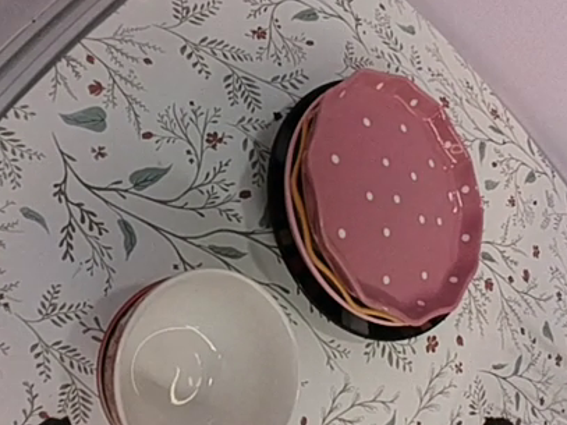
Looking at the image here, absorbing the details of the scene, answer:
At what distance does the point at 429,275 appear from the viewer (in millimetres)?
362

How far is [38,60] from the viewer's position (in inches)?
11.91

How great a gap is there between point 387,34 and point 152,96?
10.59 inches

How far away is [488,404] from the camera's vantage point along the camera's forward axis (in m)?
0.431

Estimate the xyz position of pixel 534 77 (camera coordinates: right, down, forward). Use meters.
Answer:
(0.309, -0.165, 0.513)

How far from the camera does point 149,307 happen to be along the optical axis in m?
0.239

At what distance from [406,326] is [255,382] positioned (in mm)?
135

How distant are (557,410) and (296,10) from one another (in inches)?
21.69

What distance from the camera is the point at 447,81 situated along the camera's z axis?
502 millimetres

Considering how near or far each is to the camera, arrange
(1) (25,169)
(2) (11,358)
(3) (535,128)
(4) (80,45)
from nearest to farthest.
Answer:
(2) (11,358)
(1) (25,169)
(4) (80,45)
(3) (535,128)

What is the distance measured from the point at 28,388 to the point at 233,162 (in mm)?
217

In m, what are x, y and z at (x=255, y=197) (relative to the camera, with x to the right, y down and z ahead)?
(-0.021, -0.012, 0.358)

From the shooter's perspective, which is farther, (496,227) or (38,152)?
(496,227)

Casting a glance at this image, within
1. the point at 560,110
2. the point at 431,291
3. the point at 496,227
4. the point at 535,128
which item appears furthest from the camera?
the point at 535,128

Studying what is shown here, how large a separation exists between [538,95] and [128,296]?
52.2 cm

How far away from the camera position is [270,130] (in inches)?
14.87

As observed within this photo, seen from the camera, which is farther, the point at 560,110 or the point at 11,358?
the point at 560,110

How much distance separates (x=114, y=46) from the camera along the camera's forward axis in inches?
12.98

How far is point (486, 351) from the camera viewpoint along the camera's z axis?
1.455 ft

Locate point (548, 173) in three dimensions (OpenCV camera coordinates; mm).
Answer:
(353, -52, 566)

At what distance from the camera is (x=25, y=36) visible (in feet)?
1.002

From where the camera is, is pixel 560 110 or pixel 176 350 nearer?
pixel 176 350

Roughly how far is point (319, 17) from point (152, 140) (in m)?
0.213
